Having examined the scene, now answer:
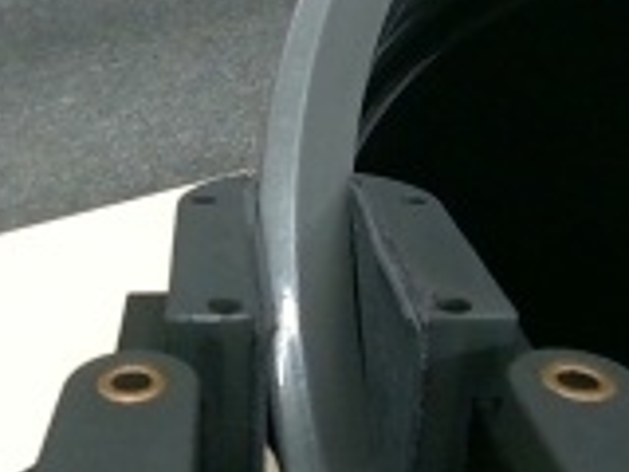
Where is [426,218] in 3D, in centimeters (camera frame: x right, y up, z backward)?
(1.2, 0.2, -9.4)

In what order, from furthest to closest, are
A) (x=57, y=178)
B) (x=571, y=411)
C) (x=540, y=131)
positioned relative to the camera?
(x=57, y=178)
(x=540, y=131)
(x=571, y=411)

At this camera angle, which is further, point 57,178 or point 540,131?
point 57,178

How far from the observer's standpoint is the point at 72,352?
0.415 meters

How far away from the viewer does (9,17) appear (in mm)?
1390

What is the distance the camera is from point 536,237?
0.657 ft

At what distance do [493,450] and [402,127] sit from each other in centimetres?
10.7

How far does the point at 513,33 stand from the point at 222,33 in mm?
1283

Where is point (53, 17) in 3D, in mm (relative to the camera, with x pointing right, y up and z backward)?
(-446, 372, -1400)

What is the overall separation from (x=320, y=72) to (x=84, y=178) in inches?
46.37

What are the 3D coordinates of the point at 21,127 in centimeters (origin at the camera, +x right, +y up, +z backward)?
(-45.1, 16.6, -126.7)

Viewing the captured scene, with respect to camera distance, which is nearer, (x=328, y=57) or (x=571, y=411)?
(x=571, y=411)

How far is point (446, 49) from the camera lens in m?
0.175

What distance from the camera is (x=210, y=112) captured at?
1.320 meters

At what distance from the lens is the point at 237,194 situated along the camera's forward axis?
4.01 inches

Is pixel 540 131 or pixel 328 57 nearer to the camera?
pixel 328 57

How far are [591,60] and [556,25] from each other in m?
0.012

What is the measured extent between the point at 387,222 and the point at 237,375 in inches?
0.98

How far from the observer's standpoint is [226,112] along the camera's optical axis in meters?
1.323

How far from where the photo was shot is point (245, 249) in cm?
8.8

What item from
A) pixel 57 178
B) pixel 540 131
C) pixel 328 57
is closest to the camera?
pixel 328 57

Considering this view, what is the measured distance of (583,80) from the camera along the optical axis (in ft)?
0.628
